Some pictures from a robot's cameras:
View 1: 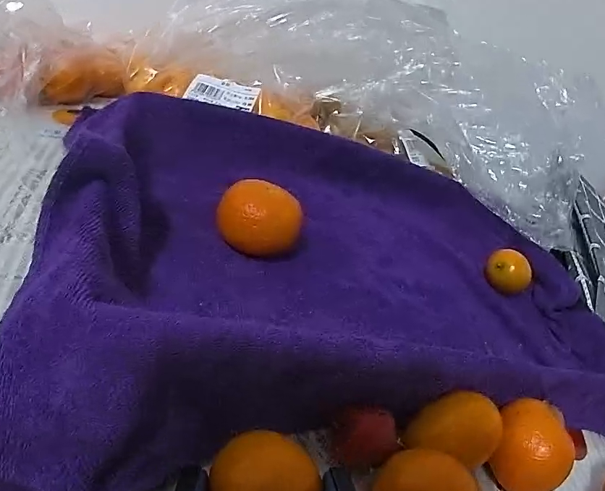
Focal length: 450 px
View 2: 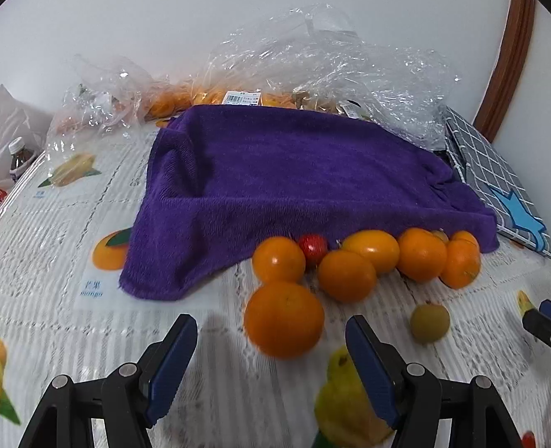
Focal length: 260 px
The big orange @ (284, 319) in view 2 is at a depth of 10.9 cm.
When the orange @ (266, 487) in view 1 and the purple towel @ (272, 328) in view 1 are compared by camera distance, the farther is the purple towel.
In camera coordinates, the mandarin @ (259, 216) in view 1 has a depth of 20.0 cm.
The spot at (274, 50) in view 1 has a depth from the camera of 38.8 cm.
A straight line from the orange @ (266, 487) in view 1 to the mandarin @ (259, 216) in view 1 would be 12.6 cm long.
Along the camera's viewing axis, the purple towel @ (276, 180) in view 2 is 23.5 cm out.
